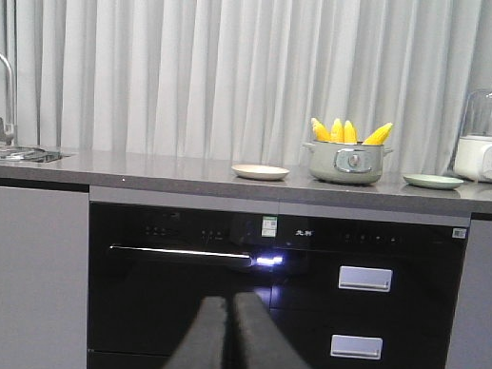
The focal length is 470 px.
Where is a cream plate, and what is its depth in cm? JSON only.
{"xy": [252, 171], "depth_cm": 157.4}
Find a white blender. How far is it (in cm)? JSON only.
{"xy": [487, 156], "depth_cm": 178.2}
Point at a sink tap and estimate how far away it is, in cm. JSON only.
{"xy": [7, 130], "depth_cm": 185.8}
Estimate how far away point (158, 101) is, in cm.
197.0
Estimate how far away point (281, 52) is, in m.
1.897
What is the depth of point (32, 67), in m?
1.947
